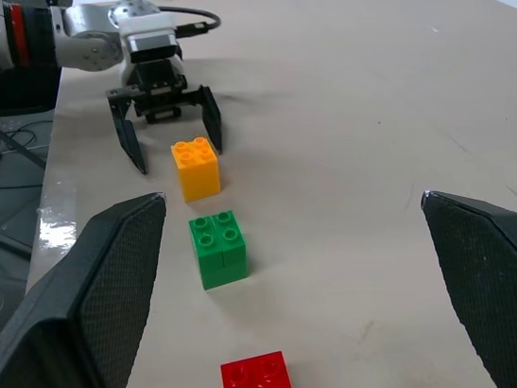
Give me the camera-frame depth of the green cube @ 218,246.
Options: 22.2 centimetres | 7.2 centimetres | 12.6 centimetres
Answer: 22.2 centimetres
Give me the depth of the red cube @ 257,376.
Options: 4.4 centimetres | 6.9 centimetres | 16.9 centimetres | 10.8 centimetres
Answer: 16.9 centimetres
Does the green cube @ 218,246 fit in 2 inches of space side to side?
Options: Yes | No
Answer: Yes
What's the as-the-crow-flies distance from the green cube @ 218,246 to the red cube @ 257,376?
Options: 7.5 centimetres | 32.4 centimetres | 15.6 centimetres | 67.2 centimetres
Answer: 7.5 centimetres
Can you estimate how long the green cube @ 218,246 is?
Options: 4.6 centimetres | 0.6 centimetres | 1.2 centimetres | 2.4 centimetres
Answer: 4.6 centimetres
